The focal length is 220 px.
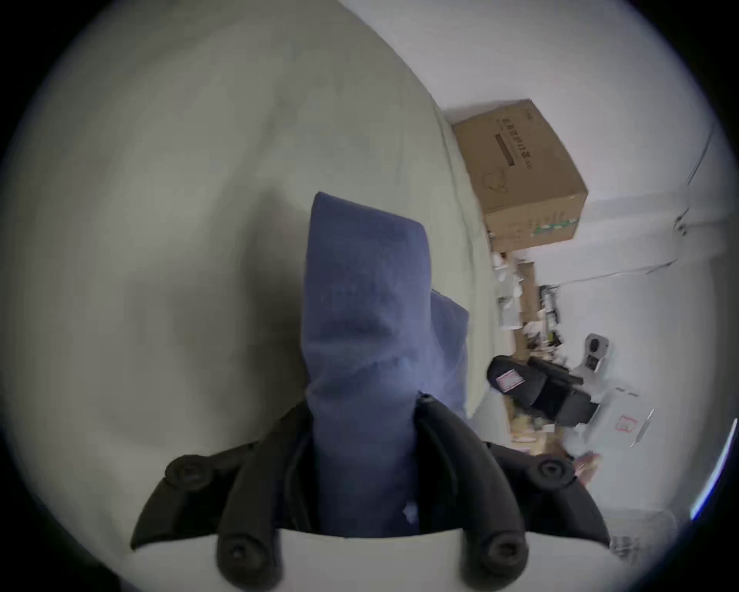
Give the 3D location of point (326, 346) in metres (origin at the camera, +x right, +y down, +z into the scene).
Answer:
(-0.016, 0.018, 0.077)

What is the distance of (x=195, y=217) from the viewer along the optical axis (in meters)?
0.077

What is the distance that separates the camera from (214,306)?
84mm

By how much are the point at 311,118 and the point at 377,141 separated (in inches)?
3.92

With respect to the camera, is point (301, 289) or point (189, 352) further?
point (301, 289)

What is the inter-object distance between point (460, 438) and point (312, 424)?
54 mm

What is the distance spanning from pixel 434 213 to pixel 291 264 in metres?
0.261

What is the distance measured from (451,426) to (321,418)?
0.047m

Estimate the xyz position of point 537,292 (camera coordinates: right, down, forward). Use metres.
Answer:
(1.391, -0.036, 1.475)

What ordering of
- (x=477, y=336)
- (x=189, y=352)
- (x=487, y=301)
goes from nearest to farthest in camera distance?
(x=189, y=352) < (x=477, y=336) < (x=487, y=301)

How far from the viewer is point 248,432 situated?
84 millimetres

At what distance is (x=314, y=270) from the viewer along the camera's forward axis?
8.1 centimetres

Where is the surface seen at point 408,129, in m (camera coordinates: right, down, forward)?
(0.066, -0.289, 0.303)

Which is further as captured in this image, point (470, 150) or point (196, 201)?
point (470, 150)

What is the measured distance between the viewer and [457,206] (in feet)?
1.425

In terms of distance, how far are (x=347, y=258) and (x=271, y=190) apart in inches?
2.93

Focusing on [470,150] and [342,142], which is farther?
[470,150]

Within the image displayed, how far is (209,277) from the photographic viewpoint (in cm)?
8.3

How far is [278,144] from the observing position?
11.5 centimetres

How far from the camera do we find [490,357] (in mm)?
483

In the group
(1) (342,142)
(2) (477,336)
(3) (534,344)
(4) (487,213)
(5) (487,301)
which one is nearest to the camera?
(1) (342,142)

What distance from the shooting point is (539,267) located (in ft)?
6.766

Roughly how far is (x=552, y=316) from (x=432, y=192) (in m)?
2.726
